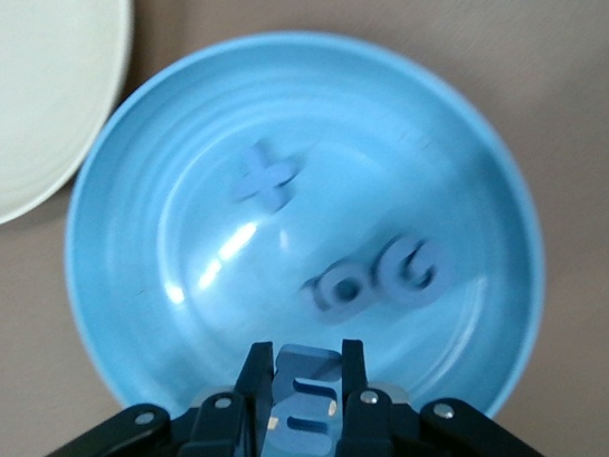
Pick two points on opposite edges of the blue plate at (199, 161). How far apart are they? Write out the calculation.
Real span ≈ 19.2 cm
Opposite edges: (67, 224), (536, 225)
Span in pixels = √((536 − 67)² + (225 − 224)²) = 469 px
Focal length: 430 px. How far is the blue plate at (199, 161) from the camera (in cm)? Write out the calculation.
Distance from the camera = focal length × real span / span in pixels = 430 × 19.2 / 469 = 17.6 cm
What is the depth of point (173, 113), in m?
0.183
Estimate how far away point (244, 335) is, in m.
0.212
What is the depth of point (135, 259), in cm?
20.5
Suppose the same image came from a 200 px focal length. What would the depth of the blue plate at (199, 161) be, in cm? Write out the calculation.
Distance from the camera = focal length × real span / span in pixels = 200 × 19.2 / 469 = 8.2 cm
